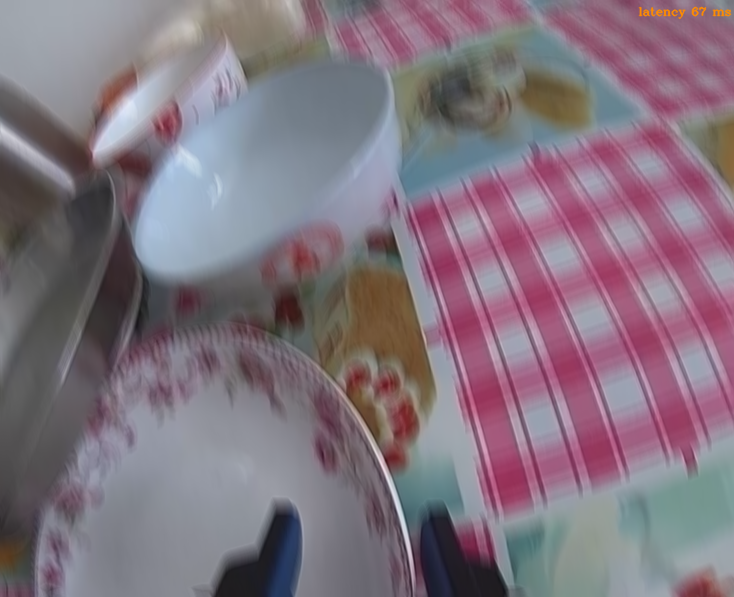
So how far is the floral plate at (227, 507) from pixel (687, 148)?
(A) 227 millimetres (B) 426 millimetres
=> (A) 227 millimetres
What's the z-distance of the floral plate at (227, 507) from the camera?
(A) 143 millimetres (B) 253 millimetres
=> (A) 143 millimetres
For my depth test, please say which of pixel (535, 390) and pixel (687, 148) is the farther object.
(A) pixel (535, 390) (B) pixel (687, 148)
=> (B) pixel (687, 148)
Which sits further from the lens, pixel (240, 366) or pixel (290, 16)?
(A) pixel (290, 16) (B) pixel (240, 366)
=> (A) pixel (290, 16)
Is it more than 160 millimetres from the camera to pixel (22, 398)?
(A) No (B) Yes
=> (B) Yes
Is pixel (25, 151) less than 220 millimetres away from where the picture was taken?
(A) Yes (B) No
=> (B) No
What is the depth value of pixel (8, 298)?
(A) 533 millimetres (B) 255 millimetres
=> (B) 255 millimetres
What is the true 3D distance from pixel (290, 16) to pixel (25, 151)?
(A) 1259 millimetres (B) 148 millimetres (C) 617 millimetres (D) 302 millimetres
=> (D) 302 millimetres
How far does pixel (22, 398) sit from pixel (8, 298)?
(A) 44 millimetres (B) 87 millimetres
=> (B) 87 millimetres
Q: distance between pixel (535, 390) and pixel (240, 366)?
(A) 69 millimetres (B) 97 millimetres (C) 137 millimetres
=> (B) 97 millimetres
